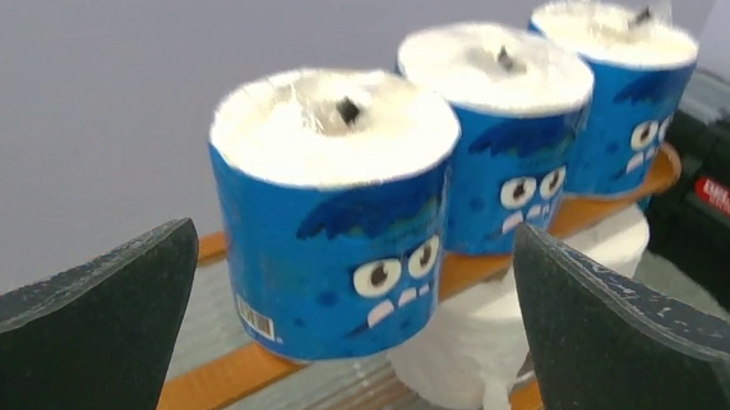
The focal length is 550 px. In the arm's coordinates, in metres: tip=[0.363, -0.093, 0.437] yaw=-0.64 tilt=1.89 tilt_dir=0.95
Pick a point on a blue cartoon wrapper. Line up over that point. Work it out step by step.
Blue cartoon wrapper: pixel (333, 139)
Going straight down, the gripper lands at: (347, 294)
Gap right in the image: about -0.010 m
Gap up in the image: about 0.081 m
Image right, in the arm's axes = (cos(yaw), sin(yaw)) = (cos(-0.64), sin(-0.64)) = (0.802, -0.597)
Image up, in the arm's axes = (-sin(yaw), cos(yaw)) = (0.597, 0.802)
Move = gap right * image right + gap up * image up = -0.010 * (0.802, -0.597) + 0.081 * (0.597, 0.802) = (0.040, 0.071) m
Target = tip + move = (0.363, -0.093) + (0.040, 0.071) = (0.403, -0.022) m
Length of the move = sqrt(0.040^2 + 0.071^2) = 0.081 m
Lined up before moving (within 0.02 m)? 0.081 >= 0.02, so no
